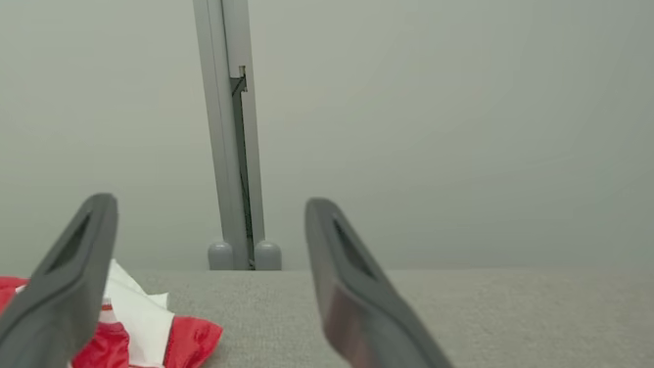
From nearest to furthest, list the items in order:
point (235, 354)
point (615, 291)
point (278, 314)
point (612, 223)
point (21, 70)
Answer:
point (235, 354)
point (278, 314)
point (615, 291)
point (21, 70)
point (612, 223)

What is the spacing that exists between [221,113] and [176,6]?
14.7 cm

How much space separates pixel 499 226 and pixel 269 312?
0.437 m

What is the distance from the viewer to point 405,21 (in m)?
0.594

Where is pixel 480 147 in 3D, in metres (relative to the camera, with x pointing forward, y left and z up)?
(0.656, -0.186, 0.047)

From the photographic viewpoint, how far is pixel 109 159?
2.102 ft

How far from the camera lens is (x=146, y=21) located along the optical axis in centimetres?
57.5

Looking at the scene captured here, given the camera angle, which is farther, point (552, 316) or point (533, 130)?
point (533, 130)

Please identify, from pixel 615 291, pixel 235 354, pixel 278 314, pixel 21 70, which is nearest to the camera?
pixel 235 354

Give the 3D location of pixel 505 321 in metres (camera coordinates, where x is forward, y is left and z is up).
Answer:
(0.358, -0.118, -0.094)

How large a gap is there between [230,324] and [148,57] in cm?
40.5

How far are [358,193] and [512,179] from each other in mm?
191

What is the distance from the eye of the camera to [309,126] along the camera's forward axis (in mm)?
638

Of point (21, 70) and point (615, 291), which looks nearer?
point (615, 291)

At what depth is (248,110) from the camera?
24.67 inches

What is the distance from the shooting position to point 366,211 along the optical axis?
2.253 ft

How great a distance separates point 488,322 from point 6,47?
649mm

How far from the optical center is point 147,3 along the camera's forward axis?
1.865ft

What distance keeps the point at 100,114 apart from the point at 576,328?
1.887 feet

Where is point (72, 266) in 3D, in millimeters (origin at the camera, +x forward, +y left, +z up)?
(76, 44, -14)

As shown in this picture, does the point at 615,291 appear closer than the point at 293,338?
No

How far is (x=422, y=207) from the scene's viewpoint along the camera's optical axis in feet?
2.252

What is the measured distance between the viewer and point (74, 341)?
2.91 inches
